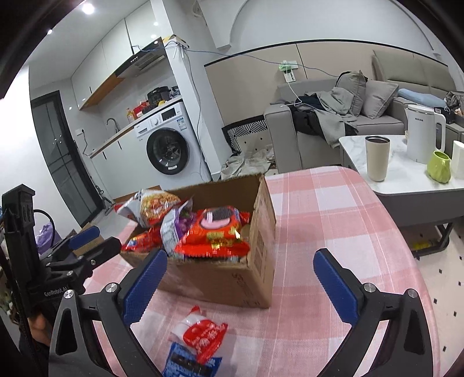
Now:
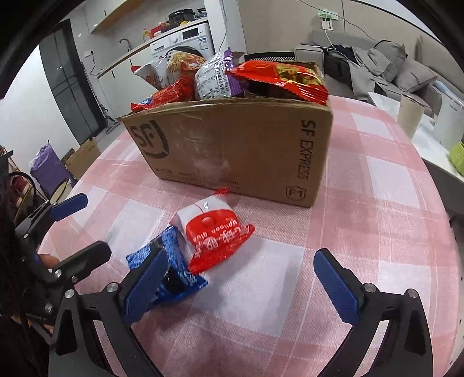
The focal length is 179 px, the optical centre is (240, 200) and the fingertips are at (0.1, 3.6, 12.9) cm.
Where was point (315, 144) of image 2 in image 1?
[247, 282]
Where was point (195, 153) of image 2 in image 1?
[175, 282]
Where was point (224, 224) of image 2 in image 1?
[207, 328]
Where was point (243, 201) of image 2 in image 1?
[218, 308]
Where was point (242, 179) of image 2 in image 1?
[211, 296]
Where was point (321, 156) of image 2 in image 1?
[255, 286]
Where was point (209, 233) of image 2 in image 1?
[200, 336]
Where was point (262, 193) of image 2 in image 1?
[229, 303]
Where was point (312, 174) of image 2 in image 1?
[255, 294]
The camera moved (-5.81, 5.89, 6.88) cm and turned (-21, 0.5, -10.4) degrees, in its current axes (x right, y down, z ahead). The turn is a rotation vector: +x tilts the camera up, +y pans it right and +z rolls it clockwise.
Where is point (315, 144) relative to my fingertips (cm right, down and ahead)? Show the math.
In image 1: (247, 282)
Lens distortion: too large to triangulate
Depth by eye: about 11.7 cm
Right of the camera: about 5.5 cm
Down from the camera: about -4.1 cm
From the fingertips = (right, down, depth) - fingertips = (5.5, -4.1, 11.7) - (0.1, 3.6, 12.9) = (5.4, -7.7, -1.2) cm
Between the fingers? no
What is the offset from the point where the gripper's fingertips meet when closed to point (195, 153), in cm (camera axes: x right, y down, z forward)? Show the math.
In image 1: (175, 282)
Lens distortion: too large to triangulate
Depth by eye: about 17.4 cm
Right of the camera: about -4.6 cm
Down from the camera: about -4.8 cm
From the fingertips = (right, down, depth) - fingertips = (-4.6, -4.8, 17.4) - (0.1, 3.6, 12.9) = (-4.7, -8.4, 4.5) cm
Between the fingers? no
